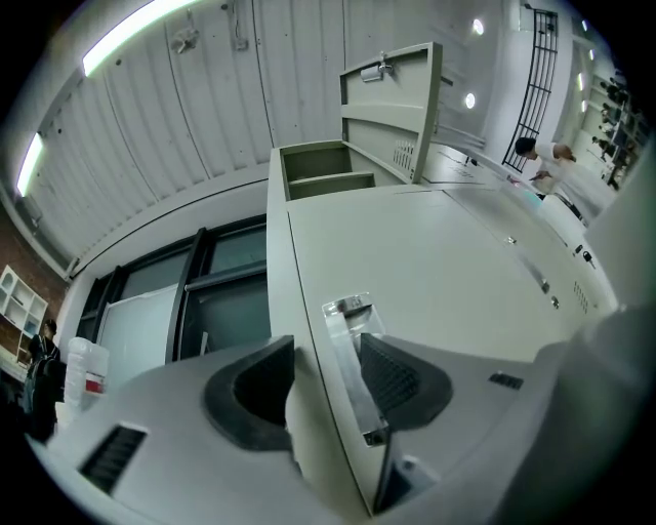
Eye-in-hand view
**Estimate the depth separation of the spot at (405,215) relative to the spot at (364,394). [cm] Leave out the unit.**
10.5

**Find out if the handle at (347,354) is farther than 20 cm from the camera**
no

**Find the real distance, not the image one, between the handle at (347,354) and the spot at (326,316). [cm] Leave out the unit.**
3.3

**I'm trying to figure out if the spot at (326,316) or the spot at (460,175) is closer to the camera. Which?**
spot at (326,316)

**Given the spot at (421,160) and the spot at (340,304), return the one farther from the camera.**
spot at (421,160)

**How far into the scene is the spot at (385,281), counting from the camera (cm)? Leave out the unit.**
13.3

